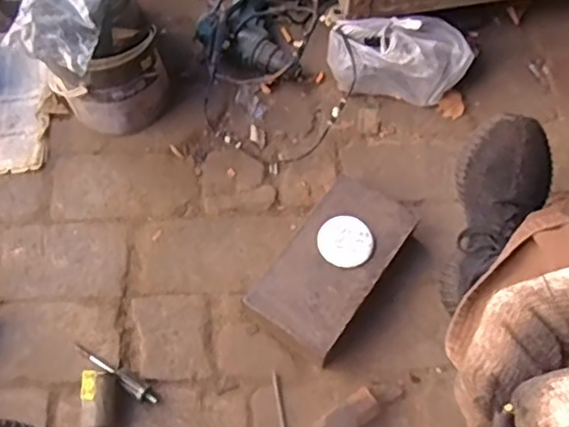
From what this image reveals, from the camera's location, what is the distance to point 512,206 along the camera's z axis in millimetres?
679

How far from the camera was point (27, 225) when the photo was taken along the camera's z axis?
33.27 inches

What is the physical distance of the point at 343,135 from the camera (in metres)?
0.92

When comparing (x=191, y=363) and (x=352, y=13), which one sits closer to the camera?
(x=191, y=363)

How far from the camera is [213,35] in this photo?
0.91 m

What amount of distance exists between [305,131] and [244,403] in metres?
0.40

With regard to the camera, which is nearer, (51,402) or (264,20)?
(51,402)

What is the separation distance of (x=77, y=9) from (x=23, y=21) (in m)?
0.06

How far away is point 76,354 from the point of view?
0.76 meters

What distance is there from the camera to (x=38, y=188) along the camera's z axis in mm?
865

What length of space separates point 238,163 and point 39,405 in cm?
41.5

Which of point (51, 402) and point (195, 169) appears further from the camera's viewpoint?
point (195, 169)

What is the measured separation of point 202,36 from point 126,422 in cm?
56.5

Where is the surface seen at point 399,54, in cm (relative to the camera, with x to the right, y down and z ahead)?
(16.0, -22.1, 86.0)

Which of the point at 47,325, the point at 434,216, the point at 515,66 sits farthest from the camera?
the point at 515,66

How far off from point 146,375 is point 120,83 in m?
0.39

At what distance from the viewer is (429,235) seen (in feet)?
2.77

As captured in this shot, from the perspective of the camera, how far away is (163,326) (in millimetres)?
779

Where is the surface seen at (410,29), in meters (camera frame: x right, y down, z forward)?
(0.178, -0.260, 0.878)

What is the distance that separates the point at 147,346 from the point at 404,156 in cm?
44.8

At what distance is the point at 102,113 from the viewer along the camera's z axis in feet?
2.80

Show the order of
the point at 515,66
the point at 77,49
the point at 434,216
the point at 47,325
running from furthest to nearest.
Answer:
the point at 515,66, the point at 434,216, the point at 47,325, the point at 77,49

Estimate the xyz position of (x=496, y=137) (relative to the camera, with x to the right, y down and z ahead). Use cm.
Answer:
(23.1, -8.3, 68.2)
